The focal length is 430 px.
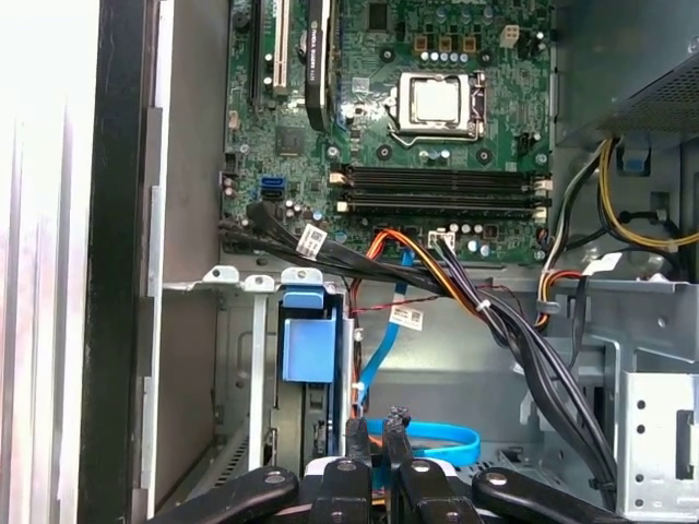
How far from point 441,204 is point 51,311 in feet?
1.025

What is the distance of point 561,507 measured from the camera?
0.314 ft

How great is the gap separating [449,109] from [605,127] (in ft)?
0.346

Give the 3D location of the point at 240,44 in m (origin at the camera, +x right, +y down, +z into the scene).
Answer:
(-0.081, -0.169, 0.325)

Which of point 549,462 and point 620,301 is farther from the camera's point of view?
point 549,462

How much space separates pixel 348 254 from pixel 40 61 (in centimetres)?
30.5

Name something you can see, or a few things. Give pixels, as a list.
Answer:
- blue flat cable (468, 445)

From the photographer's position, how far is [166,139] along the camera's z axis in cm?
17.3

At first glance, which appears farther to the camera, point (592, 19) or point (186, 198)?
point (592, 19)

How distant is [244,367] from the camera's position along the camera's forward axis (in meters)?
0.333

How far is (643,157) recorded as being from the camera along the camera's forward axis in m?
0.333

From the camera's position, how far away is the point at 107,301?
16.4cm

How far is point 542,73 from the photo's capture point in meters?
0.325

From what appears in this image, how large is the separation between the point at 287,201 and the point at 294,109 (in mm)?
72

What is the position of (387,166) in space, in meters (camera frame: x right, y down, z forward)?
(0.029, -0.076, 0.323)

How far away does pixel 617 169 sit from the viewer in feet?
1.092

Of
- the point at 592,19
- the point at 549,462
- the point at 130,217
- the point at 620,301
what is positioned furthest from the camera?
the point at 549,462

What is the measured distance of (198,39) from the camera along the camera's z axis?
0.859 ft
